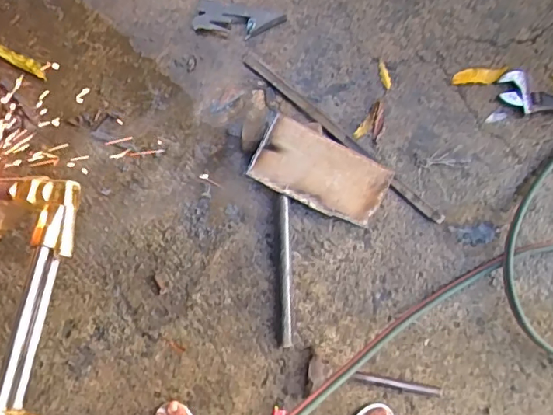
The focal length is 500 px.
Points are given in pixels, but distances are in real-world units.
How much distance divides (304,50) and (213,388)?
0.70 meters

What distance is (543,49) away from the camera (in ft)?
3.29

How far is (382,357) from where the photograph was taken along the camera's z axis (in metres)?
1.01

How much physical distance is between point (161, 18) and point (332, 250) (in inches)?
23.09

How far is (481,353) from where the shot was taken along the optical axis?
3.301ft

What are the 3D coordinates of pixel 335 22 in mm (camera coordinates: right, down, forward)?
(121, -378, 1028)

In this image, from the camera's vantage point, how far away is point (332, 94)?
3.364 ft

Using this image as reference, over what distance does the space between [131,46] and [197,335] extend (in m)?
0.60

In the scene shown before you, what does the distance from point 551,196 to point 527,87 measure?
0.22 meters

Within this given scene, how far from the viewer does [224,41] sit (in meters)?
1.03

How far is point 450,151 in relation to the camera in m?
1.01

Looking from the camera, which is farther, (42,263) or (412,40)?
(412,40)

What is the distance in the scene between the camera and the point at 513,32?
100.7 cm

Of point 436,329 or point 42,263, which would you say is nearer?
point 42,263

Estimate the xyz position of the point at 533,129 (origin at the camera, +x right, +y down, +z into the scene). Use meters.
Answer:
(0.512, -0.155, 1.001)

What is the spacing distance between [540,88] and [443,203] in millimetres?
293

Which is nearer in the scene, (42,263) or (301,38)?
(42,263)

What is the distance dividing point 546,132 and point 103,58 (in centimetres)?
90.2

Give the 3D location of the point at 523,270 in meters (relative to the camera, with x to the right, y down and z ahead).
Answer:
(0.494, 0.126, 1.005)

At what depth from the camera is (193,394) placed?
999mm

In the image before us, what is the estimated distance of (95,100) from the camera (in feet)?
3.35
